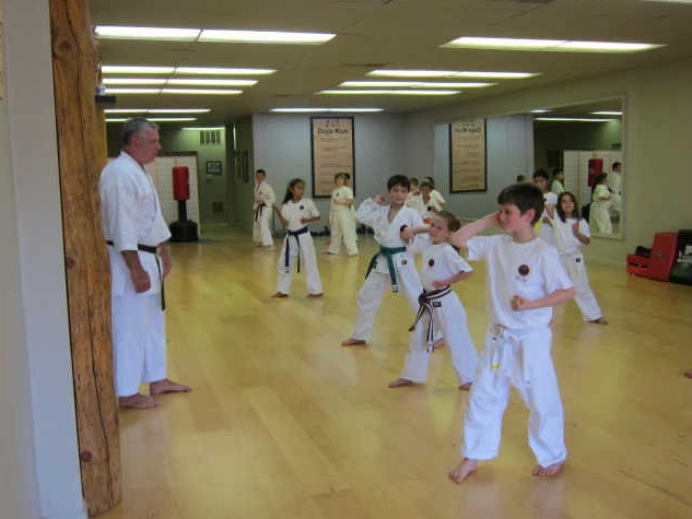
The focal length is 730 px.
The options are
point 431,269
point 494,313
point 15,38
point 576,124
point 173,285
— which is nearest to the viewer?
point 15,38

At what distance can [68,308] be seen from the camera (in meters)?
2.90

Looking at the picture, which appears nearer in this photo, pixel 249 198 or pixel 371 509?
pixel 371 509

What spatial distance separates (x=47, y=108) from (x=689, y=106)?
852cm

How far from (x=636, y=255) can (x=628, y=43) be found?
310 cm

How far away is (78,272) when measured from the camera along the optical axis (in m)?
2.93

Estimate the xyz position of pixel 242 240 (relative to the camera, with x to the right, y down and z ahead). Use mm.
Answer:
(-2185, -391, 15304)

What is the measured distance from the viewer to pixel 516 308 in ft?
10.1

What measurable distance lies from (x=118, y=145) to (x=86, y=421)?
19799 millimetres

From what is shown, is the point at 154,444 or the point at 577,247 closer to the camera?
the point at 154,444

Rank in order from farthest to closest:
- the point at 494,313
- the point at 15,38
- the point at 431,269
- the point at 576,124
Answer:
the point at 576,124
the point at 431,269
the point at 494,313
the point at 15,38

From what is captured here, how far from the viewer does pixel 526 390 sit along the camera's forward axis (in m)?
3.25

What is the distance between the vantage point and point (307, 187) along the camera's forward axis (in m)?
16.1

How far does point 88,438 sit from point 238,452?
3.01 ft

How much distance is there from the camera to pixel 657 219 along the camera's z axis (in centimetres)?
975

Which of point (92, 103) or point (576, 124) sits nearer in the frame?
point (92, 103)

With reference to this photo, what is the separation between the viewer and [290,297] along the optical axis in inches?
326

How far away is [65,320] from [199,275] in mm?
7423

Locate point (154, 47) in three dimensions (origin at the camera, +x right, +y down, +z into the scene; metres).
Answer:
(-1.94, -2.15, 7.37)

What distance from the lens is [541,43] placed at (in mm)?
7785

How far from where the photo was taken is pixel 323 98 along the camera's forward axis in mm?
13261

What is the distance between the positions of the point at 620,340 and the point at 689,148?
14.3 feet

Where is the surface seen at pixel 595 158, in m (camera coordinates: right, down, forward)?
(4.94, -1.99, 14.39)
